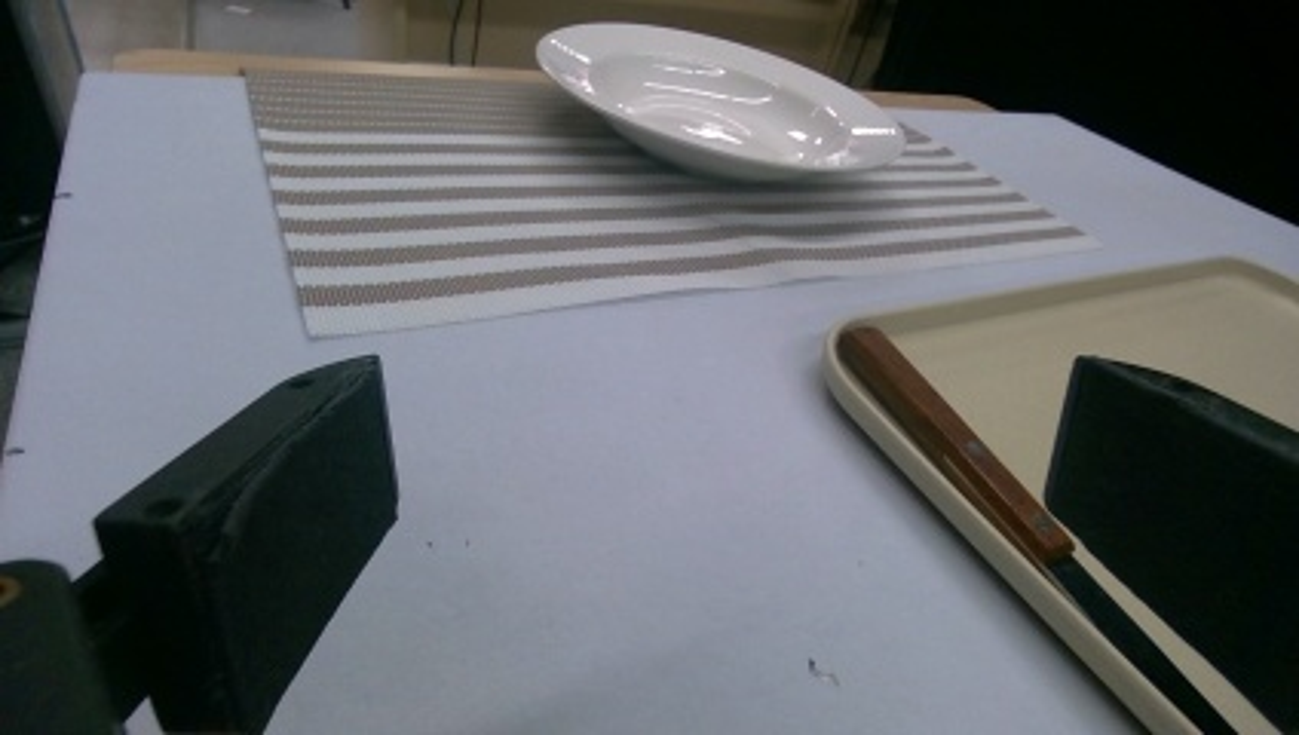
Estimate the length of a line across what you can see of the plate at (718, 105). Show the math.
Real size ≈ 19.5 cm
Opposite edges: (539, 53), (890, 161)
Size in pixels = √((890 - 539)² + (161 - 53)²) = 367 px
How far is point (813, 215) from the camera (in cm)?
35.0
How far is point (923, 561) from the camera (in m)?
0.183
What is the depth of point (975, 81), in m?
1.402
